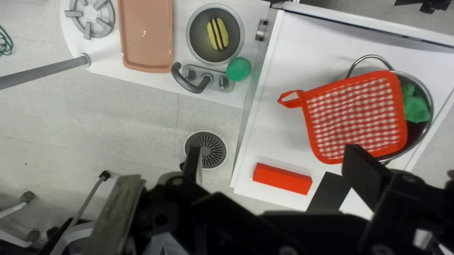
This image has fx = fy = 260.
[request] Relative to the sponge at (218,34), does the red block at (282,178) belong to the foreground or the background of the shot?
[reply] The foreground
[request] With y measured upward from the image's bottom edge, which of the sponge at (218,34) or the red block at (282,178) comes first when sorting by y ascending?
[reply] The red block
